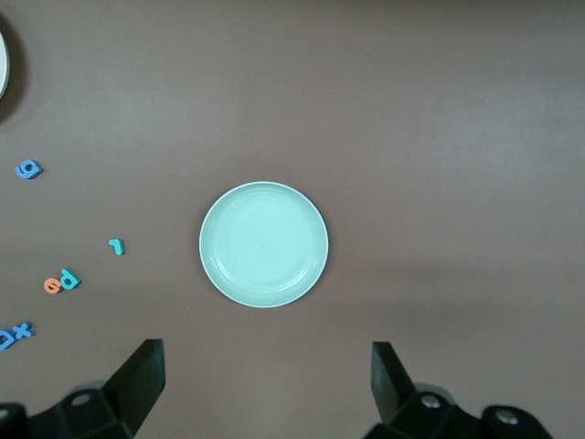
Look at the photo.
> how wide is the green plate seen at (263, 244), more than 20 inches?
1: No 2: Yes
1: No
> Report the depth value at the green plate seen at (263, 244).
1: 13 inches 2: 39 inches 3: 22 inches
3: 22 inches
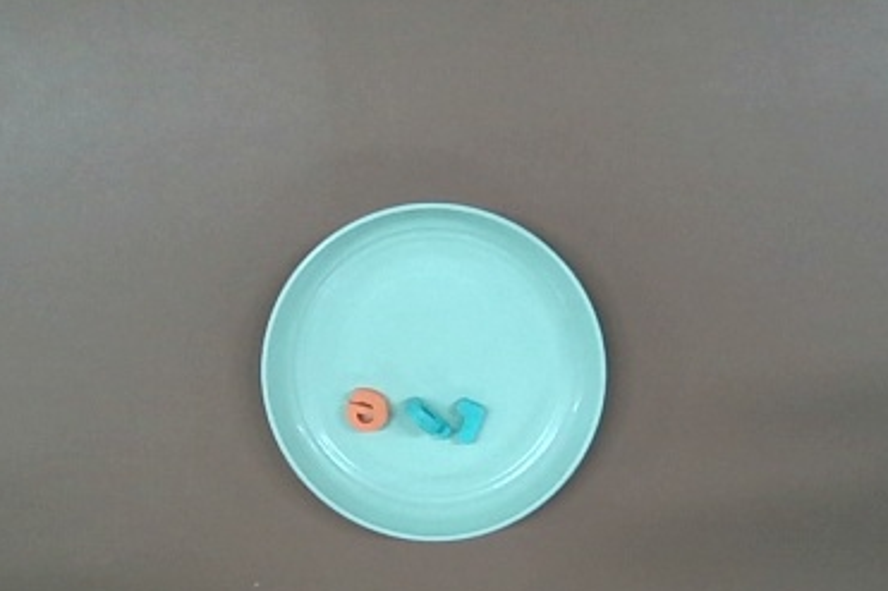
> Report the depth value at the green plate seen at (429, 297).
1: 14 inches 2: 21 inches
2: 21 inches
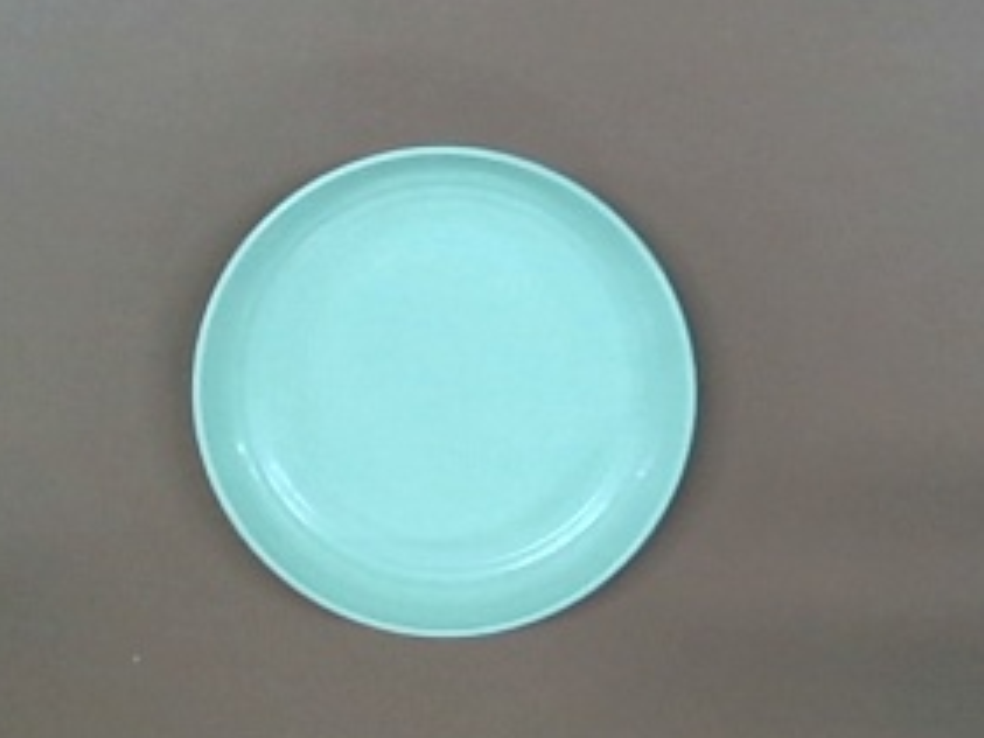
> Report the depth value at the green plate seen at (446, 389).
1: 22 inches 2: 46 inches 3: 95 inches 4: 197 inches
1: 22 inches
